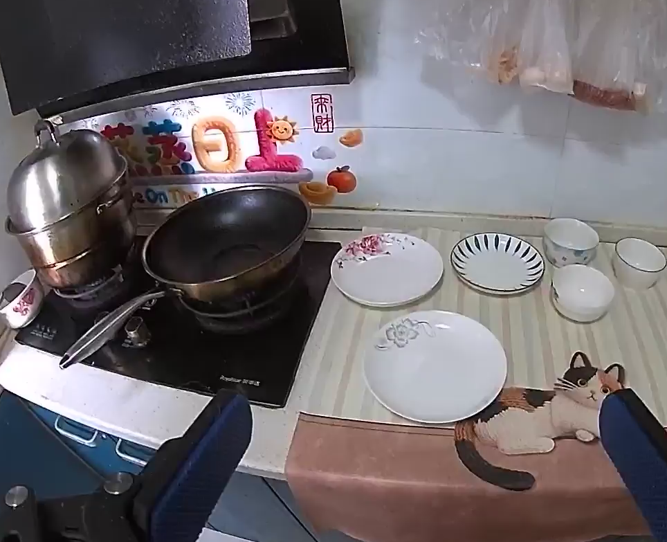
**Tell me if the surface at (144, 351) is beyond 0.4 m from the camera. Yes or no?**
yes

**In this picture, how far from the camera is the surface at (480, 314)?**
Looks like 0.692 m.

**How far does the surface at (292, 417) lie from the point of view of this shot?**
0.590 m.

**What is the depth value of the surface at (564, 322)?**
0.647 m.

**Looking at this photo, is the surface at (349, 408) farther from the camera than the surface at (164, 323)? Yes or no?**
no

